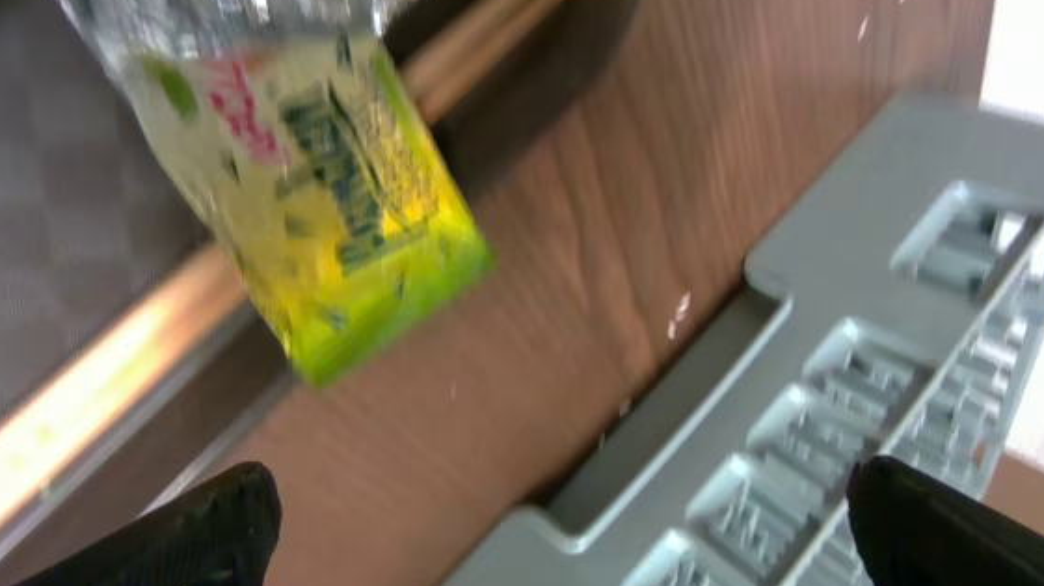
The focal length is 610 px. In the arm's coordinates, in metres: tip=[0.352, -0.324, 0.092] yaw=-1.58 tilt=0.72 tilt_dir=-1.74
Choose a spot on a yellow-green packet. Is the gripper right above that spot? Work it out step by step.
Yellow-green packet: at (289, 138)
Spot straight below the gripper: (356, 292)
Offset right in the picture ≈ -0.004 m
Offset up in the picture ≈ 0.036 m
Picture right, in the arm's axes = (cos(yaw), sin(yaw)) = (cos(-1.58), sin(-1.58)) = (-0.009, -1.000)
Picture up, in the arm's axes = (-sin(yaw), cos(yaw)) = (1.000, -0.009)
Move = offset right × picture right + offset up × picture up = -0.004 × (-0.009, -1.000) + 0.036 × (1.000, -0.009) = (0.036, 0.004) m
Goal = tip + move = (0.352, -0.324) + (0.036, 0.004) = (0.388, -0.320) m
Length of the move = √(0.036² + 0.004²) = 0.036 m
Lined up (within 0.02 m)? 0.036 ≥ 0.02, so no
